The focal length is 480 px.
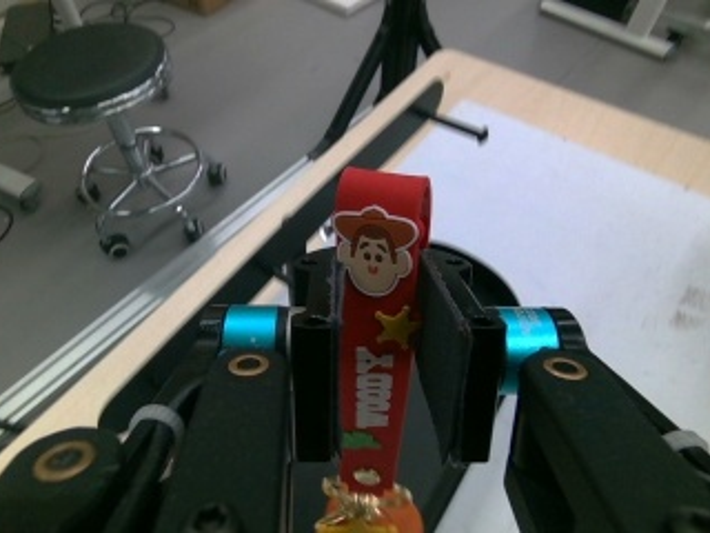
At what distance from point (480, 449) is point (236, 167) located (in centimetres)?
144.6

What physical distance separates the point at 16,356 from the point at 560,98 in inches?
47.12

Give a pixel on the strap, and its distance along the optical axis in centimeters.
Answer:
(382,358), 10.1 centimeters

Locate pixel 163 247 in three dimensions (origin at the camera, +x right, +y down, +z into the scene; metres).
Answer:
(-0.511, -0.050, 1.248)

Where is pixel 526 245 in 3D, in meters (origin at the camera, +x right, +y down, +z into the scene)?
(0.165, -0.020, 0.472)

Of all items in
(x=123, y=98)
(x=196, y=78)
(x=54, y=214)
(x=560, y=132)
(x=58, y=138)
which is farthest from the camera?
(x=196, y=78)

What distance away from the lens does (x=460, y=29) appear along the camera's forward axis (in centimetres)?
193.2

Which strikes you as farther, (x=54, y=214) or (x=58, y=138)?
(x=58, y=138)

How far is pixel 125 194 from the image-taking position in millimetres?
1231

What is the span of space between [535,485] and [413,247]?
1.67 inches

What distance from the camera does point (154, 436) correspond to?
0.06m

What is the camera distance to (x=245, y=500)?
4.8 centimetres

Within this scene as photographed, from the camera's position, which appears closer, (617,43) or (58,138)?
(58,138)

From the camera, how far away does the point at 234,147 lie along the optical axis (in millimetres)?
1492

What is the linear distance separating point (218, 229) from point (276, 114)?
1.721 feet

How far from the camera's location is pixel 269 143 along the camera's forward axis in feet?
4.94

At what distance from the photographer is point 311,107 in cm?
162.2

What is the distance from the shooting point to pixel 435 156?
0.55m
